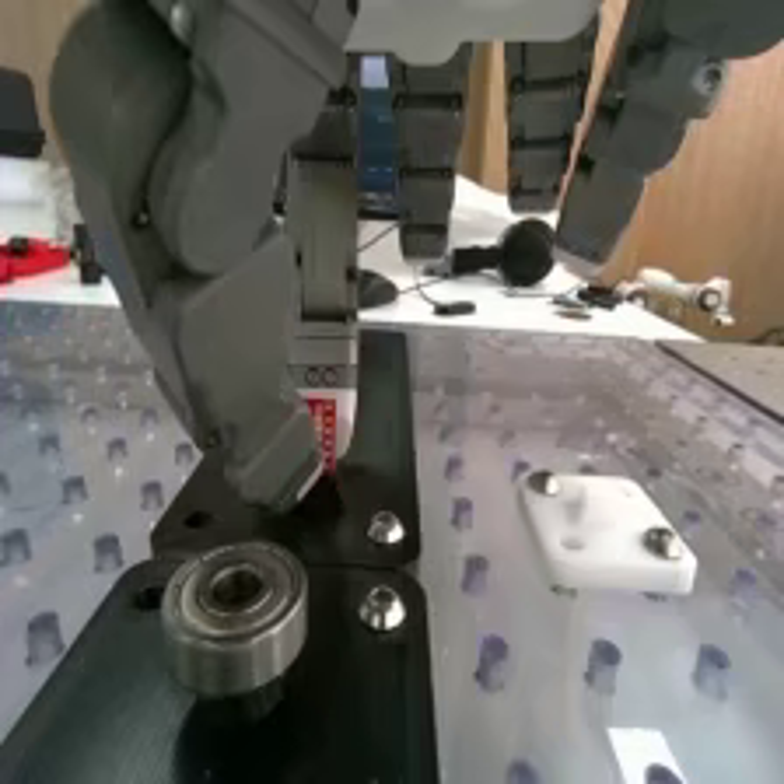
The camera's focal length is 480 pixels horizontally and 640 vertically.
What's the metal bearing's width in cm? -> 2.3 centimetres
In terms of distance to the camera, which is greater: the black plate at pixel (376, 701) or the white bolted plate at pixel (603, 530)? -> the white bolted plate
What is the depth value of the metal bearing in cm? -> 7.7 centimetres
